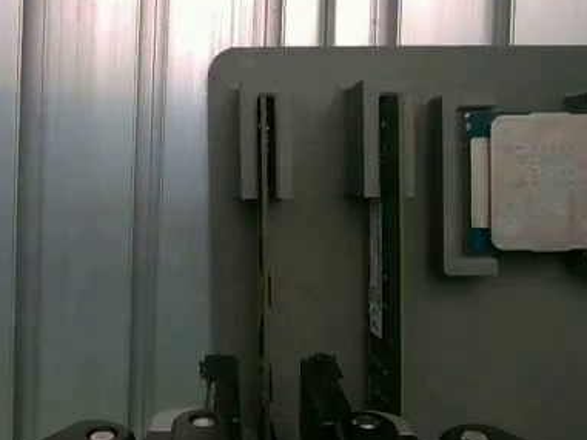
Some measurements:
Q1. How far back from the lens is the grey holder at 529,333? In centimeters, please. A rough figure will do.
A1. I'd estimate 21 centimeters.

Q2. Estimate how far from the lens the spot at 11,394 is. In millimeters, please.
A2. Approximately 199 millimeters.

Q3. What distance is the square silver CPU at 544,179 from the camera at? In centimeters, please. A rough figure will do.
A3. About 20 centimeters.

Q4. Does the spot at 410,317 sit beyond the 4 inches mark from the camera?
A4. yes

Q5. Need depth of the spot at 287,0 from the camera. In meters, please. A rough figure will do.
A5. 0.20 meters, roughly.

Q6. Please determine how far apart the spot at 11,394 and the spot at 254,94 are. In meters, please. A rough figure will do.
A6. Approximately 0.13 meters.

